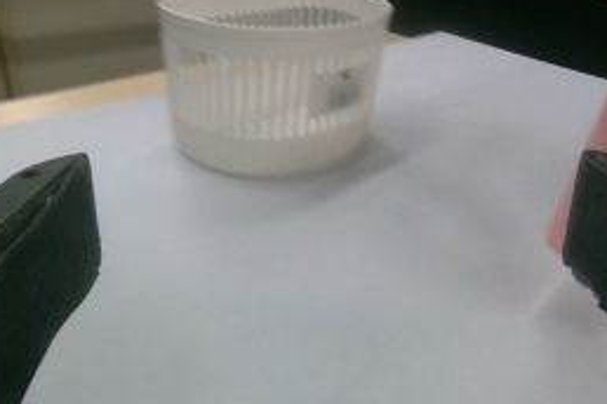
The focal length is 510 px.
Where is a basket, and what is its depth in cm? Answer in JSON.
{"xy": [271, 45], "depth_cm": 28.1}
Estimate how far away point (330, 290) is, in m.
0.24
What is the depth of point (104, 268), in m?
0.25
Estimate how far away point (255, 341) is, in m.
0.21
